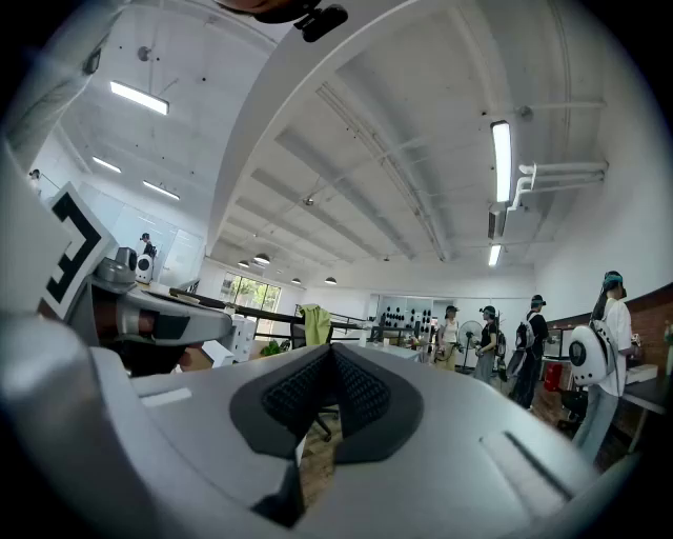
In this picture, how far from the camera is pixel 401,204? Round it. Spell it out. three hundred ten centimetres
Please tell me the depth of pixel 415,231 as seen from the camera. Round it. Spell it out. three hundred eighty-seven centimetres
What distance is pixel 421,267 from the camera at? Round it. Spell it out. four hundred ninety-one centimetres
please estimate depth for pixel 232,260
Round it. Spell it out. five hundred fifty-seven centimetres
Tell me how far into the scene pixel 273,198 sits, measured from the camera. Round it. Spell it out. three hundred seventy-eight centimetres
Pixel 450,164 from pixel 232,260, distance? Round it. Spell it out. six hundred ninety-two centimetres
